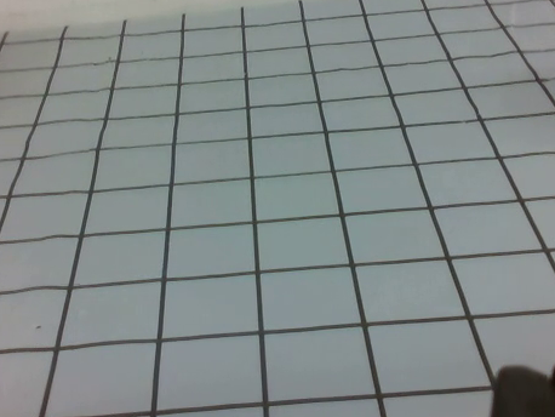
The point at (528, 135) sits 477 millimetres from the camera.
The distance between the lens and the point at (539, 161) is 457 millimetres.
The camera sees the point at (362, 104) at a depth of 509 millimetres.
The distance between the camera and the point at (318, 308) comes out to 371 millimetres.
